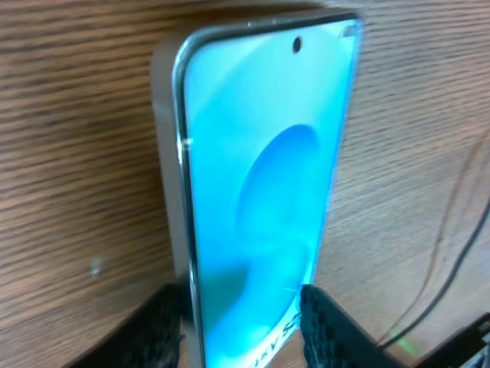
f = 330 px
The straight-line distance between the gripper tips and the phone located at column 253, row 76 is 0.06 m.
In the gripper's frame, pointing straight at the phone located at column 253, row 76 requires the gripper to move up.
